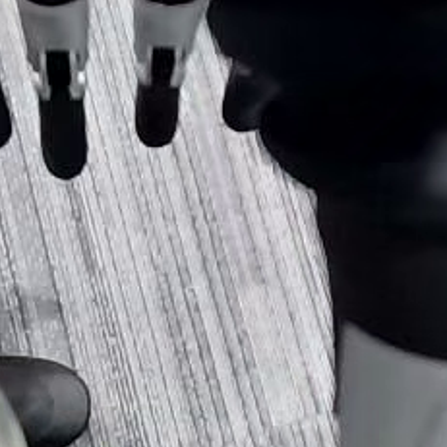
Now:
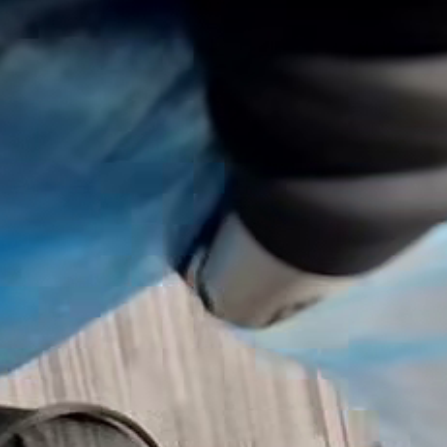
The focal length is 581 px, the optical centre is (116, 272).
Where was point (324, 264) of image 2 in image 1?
on the gripper
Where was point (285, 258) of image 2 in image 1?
on the gripper
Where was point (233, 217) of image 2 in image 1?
on the gripper
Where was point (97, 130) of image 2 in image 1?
out of view
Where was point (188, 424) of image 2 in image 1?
out of view
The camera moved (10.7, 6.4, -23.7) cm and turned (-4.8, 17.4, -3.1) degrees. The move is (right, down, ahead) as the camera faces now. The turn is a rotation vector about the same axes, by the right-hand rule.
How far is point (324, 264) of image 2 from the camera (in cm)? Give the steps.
In image 1: it moves with the camera, so can't triangulate
Estimated depth ≈ 7.6 cm
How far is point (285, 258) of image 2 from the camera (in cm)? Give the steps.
In image 1: it moves with the camera, so can't triangulate
Estimated depth ≈ 7.8 cm
